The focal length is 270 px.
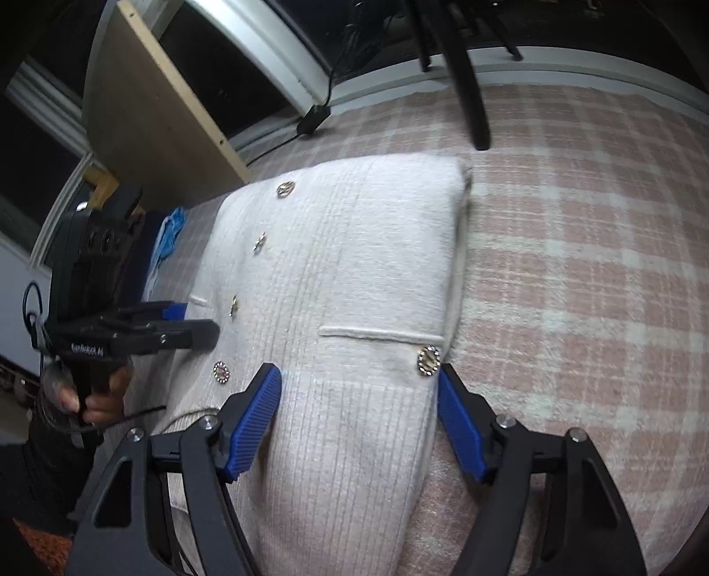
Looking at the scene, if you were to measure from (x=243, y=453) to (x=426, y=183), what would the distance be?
148 millimetres

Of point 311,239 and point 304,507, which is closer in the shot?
point 304,507

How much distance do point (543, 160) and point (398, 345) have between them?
0.143 meters

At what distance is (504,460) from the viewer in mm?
59

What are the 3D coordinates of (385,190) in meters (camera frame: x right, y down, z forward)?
(0.016, -0.057, 0.140)

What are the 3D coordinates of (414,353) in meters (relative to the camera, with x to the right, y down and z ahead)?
(0.025, 0.024, 0.112)

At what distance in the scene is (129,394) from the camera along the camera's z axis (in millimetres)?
309

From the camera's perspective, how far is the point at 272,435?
11.3 cm

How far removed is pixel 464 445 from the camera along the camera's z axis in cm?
7.8

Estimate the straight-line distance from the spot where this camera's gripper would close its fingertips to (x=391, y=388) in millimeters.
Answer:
25

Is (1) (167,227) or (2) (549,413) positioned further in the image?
(1) (167,227)

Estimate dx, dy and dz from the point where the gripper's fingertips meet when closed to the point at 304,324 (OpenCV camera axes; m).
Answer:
(-0.025, -0.023, 0.001)

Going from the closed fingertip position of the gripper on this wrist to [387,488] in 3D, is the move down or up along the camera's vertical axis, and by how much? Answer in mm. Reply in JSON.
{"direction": "down", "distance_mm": 46}

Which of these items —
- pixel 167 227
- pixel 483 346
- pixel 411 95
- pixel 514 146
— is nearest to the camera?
pixel 483 346

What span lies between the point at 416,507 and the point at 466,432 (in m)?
0.050

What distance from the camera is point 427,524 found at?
0.277 ft

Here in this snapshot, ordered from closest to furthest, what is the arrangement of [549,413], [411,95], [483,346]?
[549,413] → [483,346] → [411,95]

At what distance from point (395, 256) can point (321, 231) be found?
4.6 cm

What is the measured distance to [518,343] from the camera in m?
0.100

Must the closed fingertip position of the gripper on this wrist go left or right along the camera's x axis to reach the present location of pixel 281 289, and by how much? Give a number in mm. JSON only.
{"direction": "left", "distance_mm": 41}

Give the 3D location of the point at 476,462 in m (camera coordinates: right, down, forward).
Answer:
(0.037, 0.050, 0.066)

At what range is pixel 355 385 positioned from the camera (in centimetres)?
11.1

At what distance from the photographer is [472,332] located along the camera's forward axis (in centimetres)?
11.3

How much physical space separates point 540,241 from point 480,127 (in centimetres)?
9.4

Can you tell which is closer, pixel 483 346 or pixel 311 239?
pixel 483 346

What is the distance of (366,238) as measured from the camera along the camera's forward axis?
5.24 inches

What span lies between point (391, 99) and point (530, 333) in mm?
268
